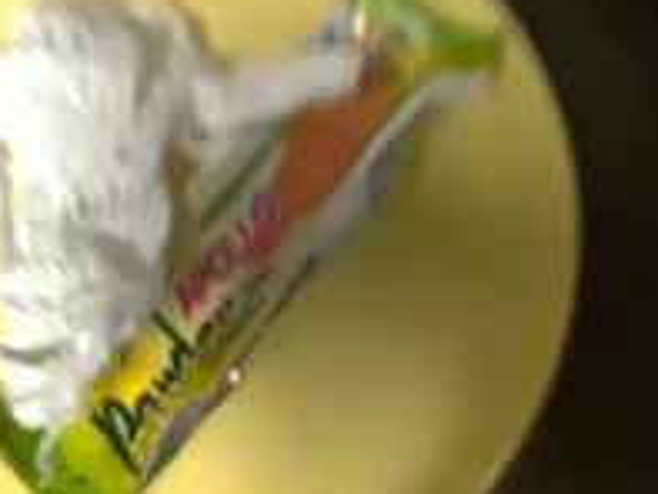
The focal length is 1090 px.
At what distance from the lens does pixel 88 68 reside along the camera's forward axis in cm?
22.4

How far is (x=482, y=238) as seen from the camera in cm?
23.1

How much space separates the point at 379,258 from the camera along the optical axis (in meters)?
0.237

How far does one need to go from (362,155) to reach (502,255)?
3.4 centimetres

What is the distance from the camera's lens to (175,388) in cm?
20.5

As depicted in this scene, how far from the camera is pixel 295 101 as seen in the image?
0.742ft

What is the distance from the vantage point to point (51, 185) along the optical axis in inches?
8.49

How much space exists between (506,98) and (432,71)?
1.6 cm

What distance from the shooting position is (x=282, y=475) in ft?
0.733

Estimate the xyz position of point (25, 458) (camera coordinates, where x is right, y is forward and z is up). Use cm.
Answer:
(-6.0, 20.7, -4.2)

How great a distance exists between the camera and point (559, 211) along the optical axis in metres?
0.224

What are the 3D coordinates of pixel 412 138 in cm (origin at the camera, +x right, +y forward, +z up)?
(1.6, 23.8, 2.3)

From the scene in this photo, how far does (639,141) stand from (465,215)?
4.4cm

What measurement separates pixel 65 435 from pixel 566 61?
0.455ft

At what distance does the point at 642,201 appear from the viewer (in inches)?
9.73

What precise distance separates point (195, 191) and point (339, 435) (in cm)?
5.7

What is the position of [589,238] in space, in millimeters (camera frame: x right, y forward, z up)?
(52, 245, 2)
